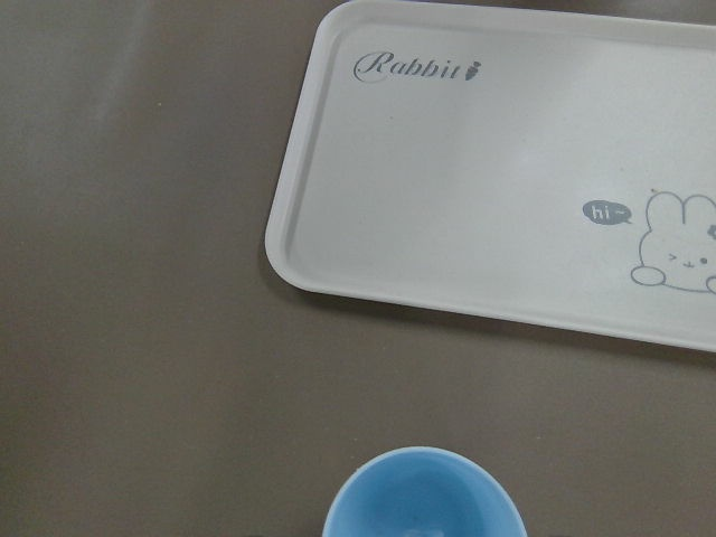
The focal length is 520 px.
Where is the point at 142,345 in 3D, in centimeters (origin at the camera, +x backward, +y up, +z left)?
(-31.1, -4.7, 13.0)

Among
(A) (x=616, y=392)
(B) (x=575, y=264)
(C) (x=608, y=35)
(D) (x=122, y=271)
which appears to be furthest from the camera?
(C) (x=608, y=35)

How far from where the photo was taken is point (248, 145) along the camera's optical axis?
353 mm

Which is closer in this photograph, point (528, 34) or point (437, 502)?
point (437, 502)

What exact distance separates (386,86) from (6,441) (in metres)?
0.324

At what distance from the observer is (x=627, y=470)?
0.881 ft

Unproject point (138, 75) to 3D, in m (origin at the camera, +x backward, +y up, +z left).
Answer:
(-0.380, 0.141, 0.163)

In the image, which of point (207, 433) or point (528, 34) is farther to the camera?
point (528, 34)

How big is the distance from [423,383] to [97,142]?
0.277 m

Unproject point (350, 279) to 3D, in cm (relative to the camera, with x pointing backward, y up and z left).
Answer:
(-31.5, -0.7, 0.5)

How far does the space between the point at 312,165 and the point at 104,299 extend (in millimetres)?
157

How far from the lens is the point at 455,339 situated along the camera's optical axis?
29.8cm

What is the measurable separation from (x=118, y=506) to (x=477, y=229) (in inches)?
10.16

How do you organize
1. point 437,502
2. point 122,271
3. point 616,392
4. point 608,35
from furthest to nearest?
point 608,35 → point 122,271 → point 616,392 → point 437,502

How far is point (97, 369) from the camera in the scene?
0.308 m

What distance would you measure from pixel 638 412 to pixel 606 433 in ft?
0.069

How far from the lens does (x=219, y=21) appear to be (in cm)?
39.1

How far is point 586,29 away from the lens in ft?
1.178

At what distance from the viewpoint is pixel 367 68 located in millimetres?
366

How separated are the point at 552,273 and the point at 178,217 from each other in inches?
9.34

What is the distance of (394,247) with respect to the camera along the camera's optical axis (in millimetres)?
319

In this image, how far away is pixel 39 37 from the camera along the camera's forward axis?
0.399 metres

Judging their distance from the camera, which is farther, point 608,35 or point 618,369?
point 608,35
